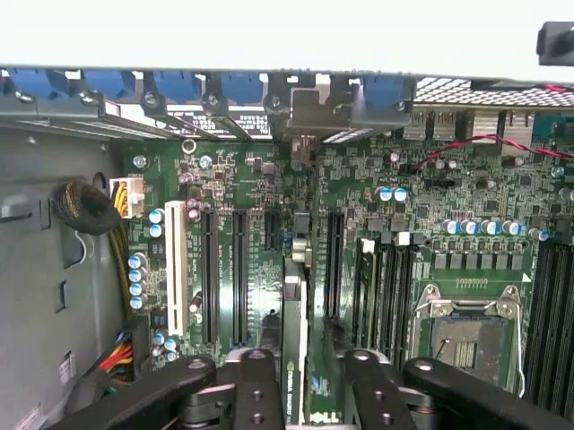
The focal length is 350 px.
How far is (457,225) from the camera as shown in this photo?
0.228 metres

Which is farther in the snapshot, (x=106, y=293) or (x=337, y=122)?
(x=106, y=293)

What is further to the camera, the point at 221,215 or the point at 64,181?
the point at 221,215

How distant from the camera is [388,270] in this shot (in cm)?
23.4

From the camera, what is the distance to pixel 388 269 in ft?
0.768

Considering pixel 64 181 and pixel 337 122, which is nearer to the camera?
pixel 337 122

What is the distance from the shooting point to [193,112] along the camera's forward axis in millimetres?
122

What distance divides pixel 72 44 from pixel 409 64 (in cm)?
7.1

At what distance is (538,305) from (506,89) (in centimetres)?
21.0

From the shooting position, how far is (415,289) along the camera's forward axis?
0.785 feet

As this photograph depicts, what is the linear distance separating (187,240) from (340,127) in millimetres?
149

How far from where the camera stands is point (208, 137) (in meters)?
0.217

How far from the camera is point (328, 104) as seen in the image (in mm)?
114

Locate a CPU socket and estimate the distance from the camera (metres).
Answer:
[466,331], 0.242 metres

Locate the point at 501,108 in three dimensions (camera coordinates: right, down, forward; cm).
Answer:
(11.7, -6.0, 19.0)

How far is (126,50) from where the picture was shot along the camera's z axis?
0.073 metres

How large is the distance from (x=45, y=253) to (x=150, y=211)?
73mm

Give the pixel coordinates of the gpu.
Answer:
(292, 346)

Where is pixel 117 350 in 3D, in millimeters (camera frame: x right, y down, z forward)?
(-100, 78, 207)
